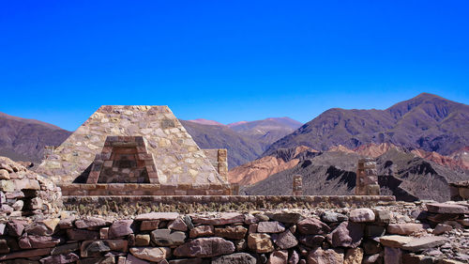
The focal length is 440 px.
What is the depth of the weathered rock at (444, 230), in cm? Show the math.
Endpoints: (432, 232), (452, 226)
Actual size ≈ 24.4 cm
Size in pixels = √((452 − 432)² + (232 − 226)²) = 21 px
Distance = focal length × actual size / size in pixels = 440 × 24.4 / 21 = 511.2 cm
